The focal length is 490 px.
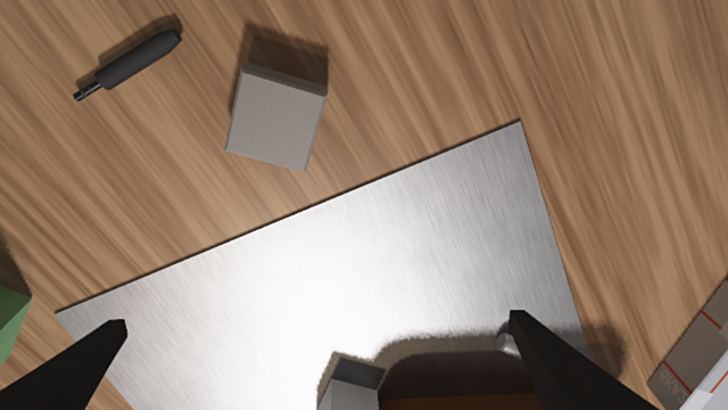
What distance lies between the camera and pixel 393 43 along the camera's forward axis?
0.20m

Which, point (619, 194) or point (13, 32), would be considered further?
point (619, 194)

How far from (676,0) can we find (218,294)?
240 millimetres

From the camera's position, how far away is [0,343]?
22.7 centimetres

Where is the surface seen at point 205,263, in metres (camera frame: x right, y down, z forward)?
(-0.076, 0.028, 0.236)

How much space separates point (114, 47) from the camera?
19.6cm

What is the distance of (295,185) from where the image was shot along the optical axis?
0.22 m

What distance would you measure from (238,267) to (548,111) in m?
0.16

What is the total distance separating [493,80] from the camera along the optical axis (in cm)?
20.9

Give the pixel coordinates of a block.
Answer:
(275, 117)

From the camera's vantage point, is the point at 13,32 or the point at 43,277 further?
the point at 43,277

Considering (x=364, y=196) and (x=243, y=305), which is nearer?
(x=364, y=196)

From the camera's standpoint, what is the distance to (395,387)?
0.27 meters

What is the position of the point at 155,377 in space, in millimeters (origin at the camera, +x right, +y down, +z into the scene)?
(-112, 92, 263)

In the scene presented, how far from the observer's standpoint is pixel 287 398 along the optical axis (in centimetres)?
27.3

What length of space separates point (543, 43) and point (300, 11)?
10.0 centimetres

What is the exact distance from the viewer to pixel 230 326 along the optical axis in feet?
0.83

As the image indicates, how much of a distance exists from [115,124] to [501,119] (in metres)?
0.17

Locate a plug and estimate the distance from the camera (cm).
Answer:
(132,63), 19.1 cm
